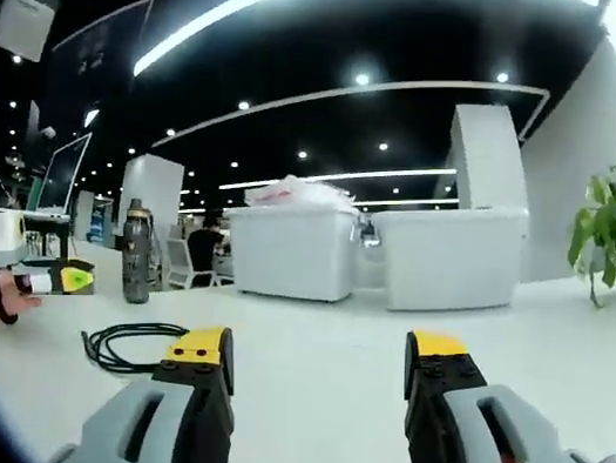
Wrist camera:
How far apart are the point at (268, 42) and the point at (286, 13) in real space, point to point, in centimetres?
46.1 centimetres.
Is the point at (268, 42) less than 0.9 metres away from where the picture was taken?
Nope.
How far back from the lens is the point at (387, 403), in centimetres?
19.0 centimetres.
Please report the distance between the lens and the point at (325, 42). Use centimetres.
204.7 centimetres.
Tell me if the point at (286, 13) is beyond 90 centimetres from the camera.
Yep.
